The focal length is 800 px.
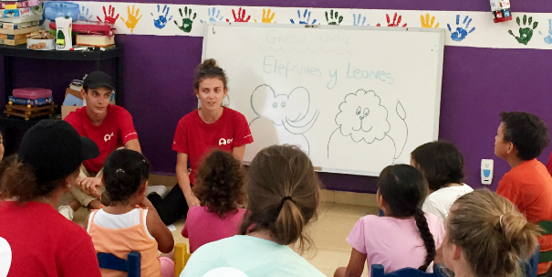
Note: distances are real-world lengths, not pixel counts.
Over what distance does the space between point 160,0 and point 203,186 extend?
8.82 feet

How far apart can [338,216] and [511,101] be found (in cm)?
122

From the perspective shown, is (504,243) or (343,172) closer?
(504,243)

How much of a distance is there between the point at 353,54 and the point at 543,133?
182 cm

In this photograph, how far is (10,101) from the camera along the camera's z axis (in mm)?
5195

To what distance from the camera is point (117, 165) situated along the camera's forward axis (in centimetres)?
253

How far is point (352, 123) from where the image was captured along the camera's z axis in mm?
4894

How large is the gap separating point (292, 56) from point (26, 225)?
3274mm

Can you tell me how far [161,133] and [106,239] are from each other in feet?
9.15

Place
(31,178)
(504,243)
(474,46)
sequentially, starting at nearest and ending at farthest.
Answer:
(504,243) → (31,178) → (474,46)

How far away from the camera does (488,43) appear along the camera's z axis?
465 centimetres

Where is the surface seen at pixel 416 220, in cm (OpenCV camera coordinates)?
(42, 25, 240)

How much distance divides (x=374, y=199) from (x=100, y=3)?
2.18 m

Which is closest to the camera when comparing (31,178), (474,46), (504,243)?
(504,243)

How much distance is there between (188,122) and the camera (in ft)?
15.0

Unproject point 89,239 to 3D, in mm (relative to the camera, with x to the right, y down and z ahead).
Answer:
(-440, 239, 1869)

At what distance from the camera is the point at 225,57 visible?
5048mm

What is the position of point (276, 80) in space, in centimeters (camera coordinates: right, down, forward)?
(0, -36, 499)

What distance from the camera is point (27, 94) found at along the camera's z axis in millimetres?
5121

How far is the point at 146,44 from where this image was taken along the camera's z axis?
17.2 ft

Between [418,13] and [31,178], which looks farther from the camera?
[418,13]

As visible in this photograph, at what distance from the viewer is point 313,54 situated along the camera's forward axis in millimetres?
4899
